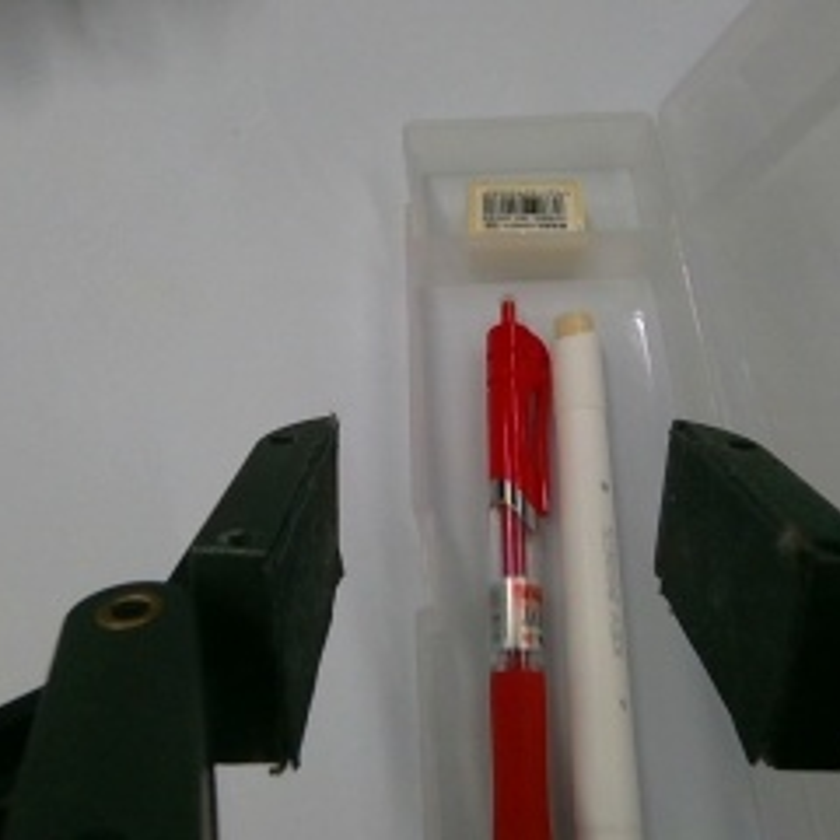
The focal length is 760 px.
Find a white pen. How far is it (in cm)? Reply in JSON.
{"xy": [600, 701], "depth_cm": 15.7}
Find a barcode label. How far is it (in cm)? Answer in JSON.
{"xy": [512, 208], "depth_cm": 21.0}
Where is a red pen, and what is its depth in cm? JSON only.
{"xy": [516, 351], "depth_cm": 19.4}
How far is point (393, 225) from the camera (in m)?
0.226
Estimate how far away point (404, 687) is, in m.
0.170
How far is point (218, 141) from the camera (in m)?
0.242
